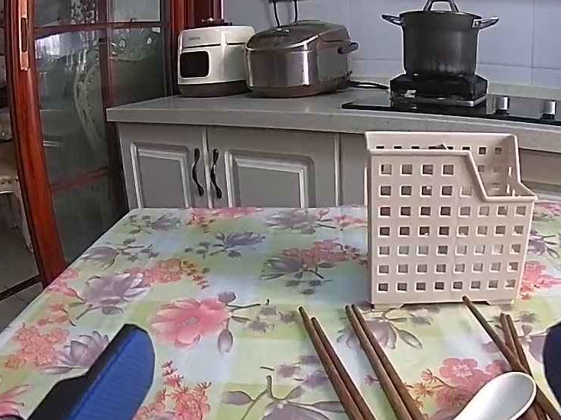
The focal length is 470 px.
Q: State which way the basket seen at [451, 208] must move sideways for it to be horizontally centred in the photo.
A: left
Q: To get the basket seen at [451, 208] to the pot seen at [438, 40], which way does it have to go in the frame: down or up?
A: up
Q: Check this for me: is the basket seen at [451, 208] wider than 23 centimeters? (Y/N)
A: N
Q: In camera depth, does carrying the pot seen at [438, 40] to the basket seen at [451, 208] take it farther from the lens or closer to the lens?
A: closer
